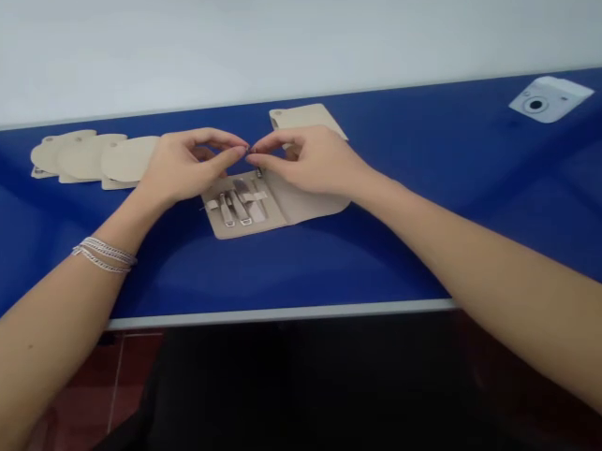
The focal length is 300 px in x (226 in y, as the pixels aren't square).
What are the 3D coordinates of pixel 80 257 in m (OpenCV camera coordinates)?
(-0.175, 0.035, 0.206)

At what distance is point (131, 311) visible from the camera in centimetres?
24.3

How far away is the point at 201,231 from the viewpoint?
291 mm

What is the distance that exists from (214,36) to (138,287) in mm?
659

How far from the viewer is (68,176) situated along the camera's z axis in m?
0.309

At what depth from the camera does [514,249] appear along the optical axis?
0.255m

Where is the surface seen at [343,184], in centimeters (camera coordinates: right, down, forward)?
(3.4, -4.8, 27.1)

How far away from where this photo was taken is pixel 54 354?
0.184 m

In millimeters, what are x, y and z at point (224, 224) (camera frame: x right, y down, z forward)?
(-80, -1, 297)

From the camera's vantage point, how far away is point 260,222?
30.2cm

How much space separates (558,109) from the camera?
1.335 ft

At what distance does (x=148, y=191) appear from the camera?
23.3 cm

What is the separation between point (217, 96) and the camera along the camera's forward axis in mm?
543
